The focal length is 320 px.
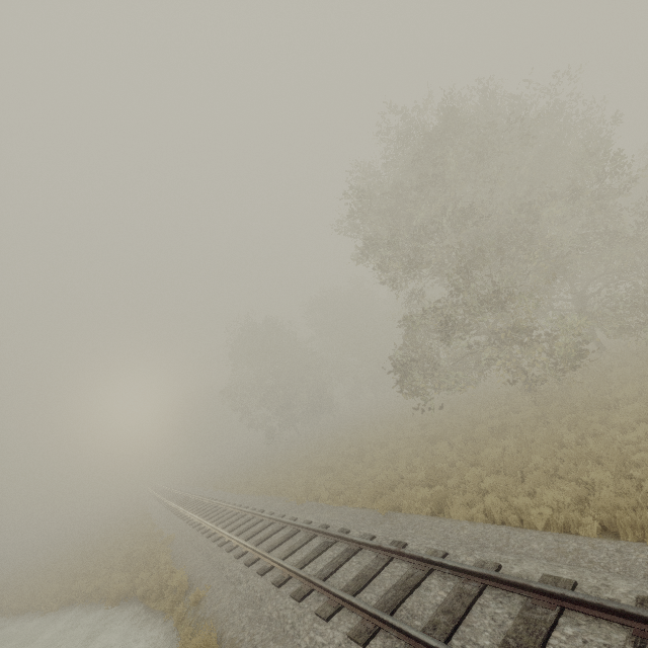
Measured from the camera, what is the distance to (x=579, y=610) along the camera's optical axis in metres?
4.40

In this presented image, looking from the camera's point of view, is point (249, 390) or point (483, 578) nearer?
point (483, 578)

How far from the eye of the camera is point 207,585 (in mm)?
10211

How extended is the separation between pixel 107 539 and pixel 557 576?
3380 cm

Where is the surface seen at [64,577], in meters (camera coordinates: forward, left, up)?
(19.06, 15.28, -14.92)

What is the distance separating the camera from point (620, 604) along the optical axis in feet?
13.4

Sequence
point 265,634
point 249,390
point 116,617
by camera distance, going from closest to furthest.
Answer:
point 265,634
point 116,617
point 249,390

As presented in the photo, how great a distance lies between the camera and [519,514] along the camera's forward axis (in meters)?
8.10

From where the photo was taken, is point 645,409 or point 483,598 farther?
point 645,409

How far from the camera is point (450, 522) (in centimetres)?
836

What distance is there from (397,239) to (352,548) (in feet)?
39.7

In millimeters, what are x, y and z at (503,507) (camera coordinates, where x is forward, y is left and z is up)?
(8156, -4524, -4626)

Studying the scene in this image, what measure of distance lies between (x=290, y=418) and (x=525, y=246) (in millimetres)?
31215

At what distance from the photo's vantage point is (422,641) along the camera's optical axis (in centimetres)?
477

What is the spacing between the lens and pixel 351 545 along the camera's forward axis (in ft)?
28.6

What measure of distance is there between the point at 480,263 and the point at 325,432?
26.3 meters

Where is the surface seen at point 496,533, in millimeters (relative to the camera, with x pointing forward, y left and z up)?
(7125, -3796, -4598)

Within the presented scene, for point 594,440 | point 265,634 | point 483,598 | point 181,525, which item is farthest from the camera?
point 181,525

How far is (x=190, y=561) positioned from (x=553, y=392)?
17.6m

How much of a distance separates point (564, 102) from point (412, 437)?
785 inches

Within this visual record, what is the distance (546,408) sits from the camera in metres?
13.6

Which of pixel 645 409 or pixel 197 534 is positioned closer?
pixel 645 409
